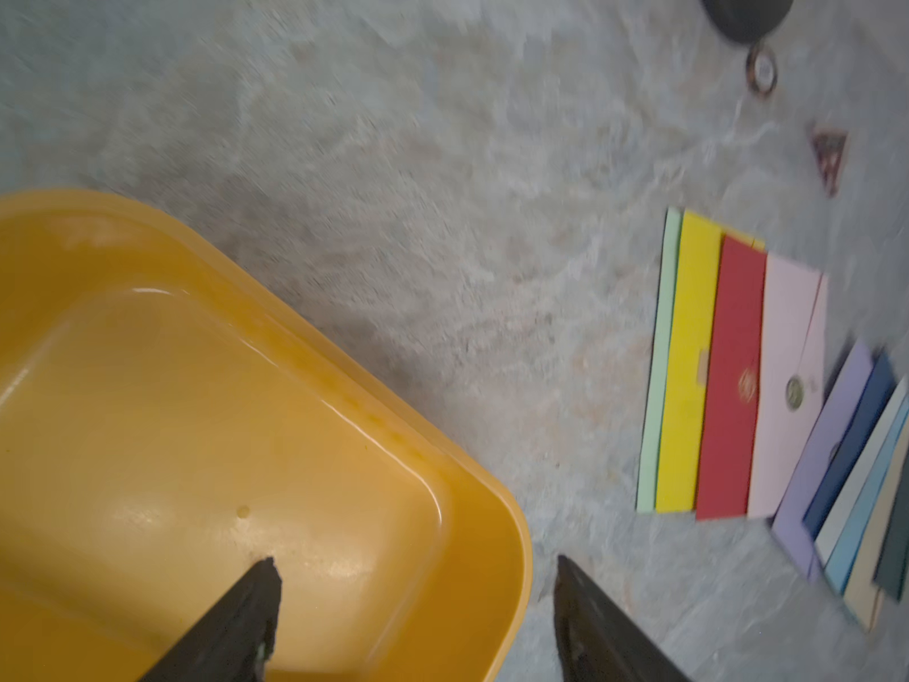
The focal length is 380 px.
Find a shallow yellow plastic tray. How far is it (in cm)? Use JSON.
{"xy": [135, 434], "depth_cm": 17.3}
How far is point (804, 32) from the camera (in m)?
0.350
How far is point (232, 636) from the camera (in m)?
0.070
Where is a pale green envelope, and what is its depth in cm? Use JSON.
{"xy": [673, 223], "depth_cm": 29.5}
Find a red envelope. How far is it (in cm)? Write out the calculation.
Position in the image: (741, 278)
Opposite edges: (720, 517), (746, 245)
Size in pixels = √((746 - 720)² + (517 - 245)²) = 273 px
True size ≈ 22.0 cm
Distance = focal length × true size / size in pixels = 380 × 22.0 / 273 = 30.6 cm
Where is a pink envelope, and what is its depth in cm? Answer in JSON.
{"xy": [794, 296], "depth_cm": 35.5}
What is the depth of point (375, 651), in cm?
21.6
